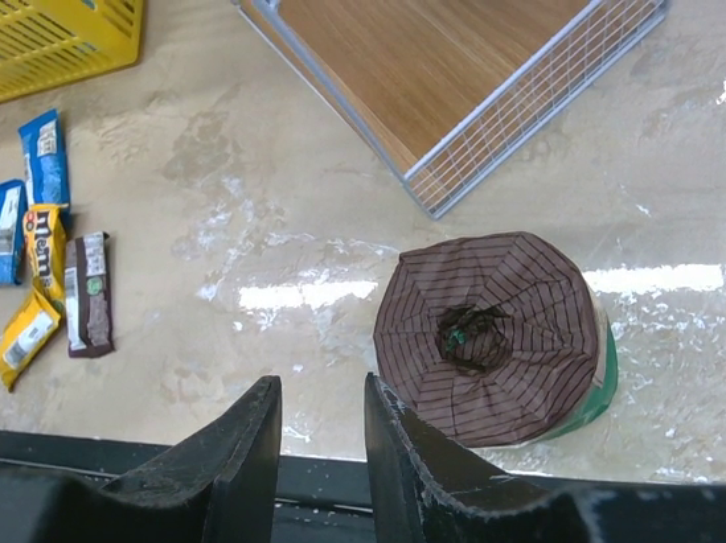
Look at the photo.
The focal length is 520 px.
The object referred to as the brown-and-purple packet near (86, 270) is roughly 124mm long.
